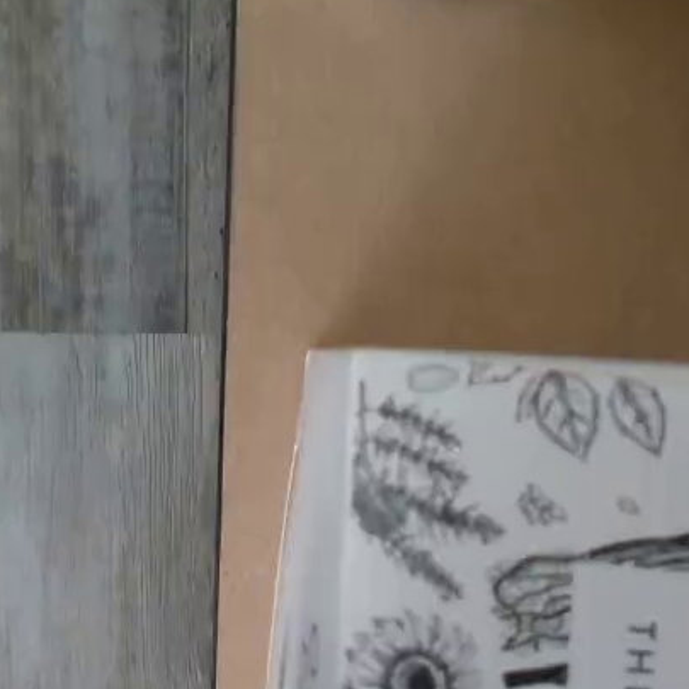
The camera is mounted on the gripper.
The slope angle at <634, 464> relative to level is 6°.
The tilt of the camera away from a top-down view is 4°.
